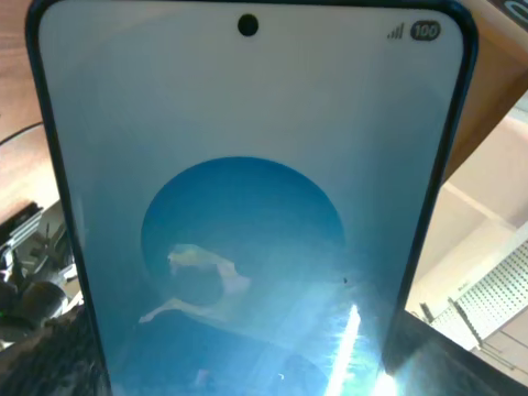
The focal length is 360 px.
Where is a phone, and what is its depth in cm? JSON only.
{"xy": [250, 119], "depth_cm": 6.6}
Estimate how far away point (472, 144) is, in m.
0.856
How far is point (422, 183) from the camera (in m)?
0.071
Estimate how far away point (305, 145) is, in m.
0.068
